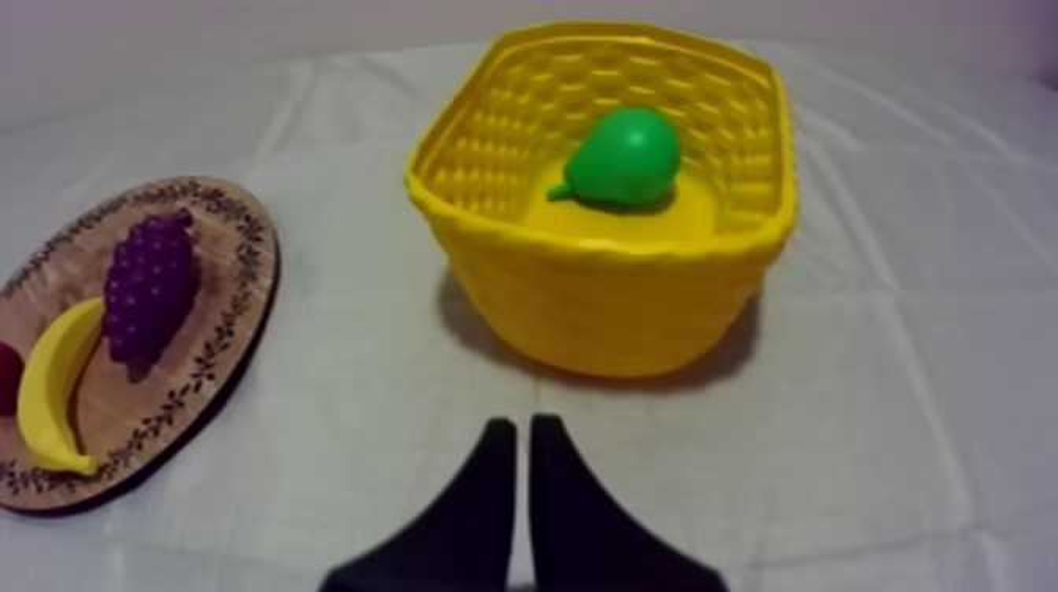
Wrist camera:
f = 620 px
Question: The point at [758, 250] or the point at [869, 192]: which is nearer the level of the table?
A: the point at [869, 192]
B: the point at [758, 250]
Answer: A: the point at [869, 192]

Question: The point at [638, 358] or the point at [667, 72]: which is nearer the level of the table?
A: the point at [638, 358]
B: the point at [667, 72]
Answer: A: the point at [638, 358]

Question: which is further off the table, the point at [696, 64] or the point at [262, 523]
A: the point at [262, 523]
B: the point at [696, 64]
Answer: B: the point at [696, 64]

